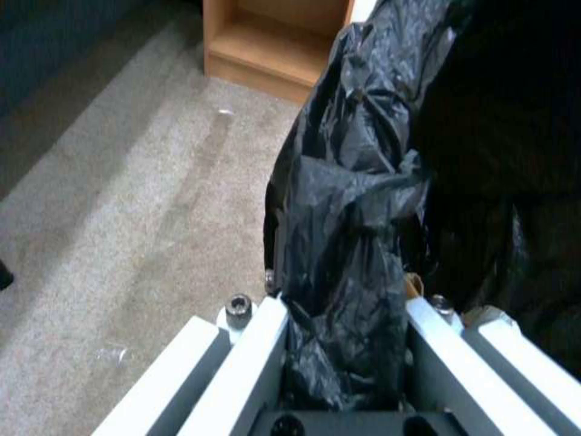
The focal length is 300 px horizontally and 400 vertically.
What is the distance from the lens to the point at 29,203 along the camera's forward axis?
1.873 feet

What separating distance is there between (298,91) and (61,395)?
2.515 ft

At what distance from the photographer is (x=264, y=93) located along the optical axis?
3.048 ft

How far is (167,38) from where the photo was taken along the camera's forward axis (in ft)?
3.270

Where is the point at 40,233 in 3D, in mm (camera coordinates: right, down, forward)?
(-455, 22, 540)

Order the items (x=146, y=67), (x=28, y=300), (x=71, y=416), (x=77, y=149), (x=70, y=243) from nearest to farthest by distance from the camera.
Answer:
1. (x=71, y=416)
2. (x=28, y=300)
3. (x=70, y=243)
4. (x=77, y=149)
5. (x=146, y=67)

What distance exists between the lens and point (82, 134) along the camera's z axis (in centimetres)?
69.5

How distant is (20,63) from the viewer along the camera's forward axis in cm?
53.1

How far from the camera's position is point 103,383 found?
0.431 m

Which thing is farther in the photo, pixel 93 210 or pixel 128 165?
pixel 128 165

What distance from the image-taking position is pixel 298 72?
89.2 centimetres

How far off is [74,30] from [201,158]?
32.8 centimetres

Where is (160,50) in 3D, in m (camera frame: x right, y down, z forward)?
(-0.415, -0.403, 0.953)

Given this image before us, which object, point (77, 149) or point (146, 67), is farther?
point (146, 67)

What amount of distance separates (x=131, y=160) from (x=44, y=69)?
7.99 inches

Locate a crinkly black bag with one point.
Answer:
(345, 230)

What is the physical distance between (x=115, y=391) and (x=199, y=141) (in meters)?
0.468

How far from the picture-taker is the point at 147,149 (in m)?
0.707
